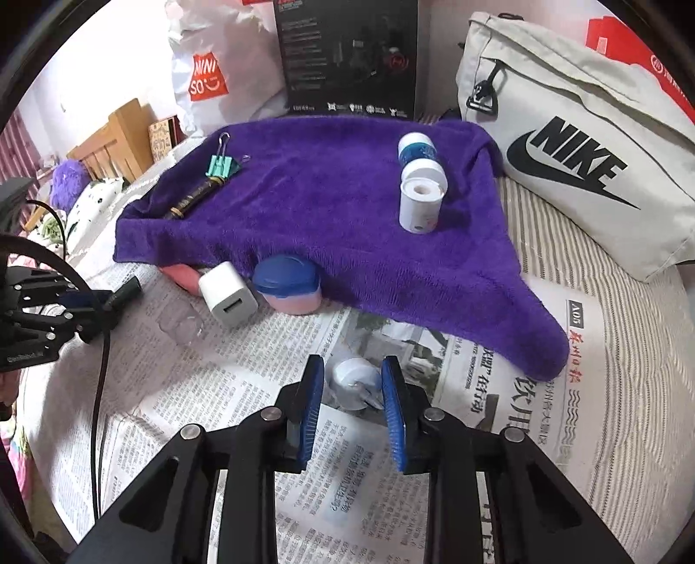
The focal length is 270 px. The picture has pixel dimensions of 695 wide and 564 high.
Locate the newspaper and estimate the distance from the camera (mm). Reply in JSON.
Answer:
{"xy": [269, 372], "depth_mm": 139}

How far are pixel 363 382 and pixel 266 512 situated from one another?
2.96 inches

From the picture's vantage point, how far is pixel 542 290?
0.152 meters

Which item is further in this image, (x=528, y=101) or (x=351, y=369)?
(x=528, y=101)

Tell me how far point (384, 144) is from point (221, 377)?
0.265 meters

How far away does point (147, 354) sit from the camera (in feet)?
0.475

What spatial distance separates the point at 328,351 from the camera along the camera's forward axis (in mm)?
146

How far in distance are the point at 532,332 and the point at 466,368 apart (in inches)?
1.62

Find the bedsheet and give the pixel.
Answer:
(629, 347)

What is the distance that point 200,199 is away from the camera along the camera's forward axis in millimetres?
229

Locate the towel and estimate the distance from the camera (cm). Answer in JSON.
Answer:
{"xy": [329, 216], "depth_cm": 20.1}

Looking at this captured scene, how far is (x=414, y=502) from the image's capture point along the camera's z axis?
9.5 cm

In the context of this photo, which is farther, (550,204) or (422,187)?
(550,204)

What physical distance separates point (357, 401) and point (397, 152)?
243 mm

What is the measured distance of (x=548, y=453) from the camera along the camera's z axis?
9.6 centimetres

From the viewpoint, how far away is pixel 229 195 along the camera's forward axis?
0.232 m

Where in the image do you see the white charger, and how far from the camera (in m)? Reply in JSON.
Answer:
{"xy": [226, 294], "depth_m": 0.140}

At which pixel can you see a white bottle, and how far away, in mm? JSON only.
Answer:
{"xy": [420, 203], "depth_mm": 164}

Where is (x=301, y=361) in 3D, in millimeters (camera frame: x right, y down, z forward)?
(-29, 37, 142)

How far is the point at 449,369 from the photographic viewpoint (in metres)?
0.134

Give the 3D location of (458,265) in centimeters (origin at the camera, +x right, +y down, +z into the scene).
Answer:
(6.8, -2.0, 16.4)

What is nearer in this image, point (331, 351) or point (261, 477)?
point (261, 477)
